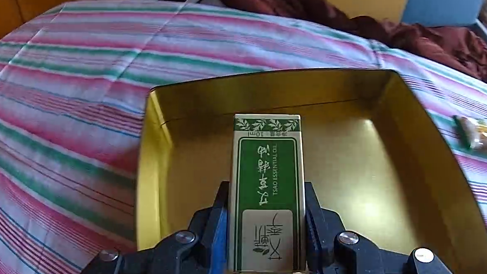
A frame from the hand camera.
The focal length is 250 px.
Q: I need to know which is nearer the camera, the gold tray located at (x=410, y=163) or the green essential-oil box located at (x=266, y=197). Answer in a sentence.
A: Between the green essential-oil box located at (x=266, y=197) and the gold tray located at (x=410, y=163), the nearer to the camera turns out to be the green essential-oil box.
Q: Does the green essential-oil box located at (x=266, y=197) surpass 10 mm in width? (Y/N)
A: Y.
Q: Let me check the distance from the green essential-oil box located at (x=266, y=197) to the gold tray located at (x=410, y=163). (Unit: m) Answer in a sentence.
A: The gold tray located at (x=410, y=163) lies at a distance from the green essential-oil box located at (x=266, y=197) of about 0.222 m.
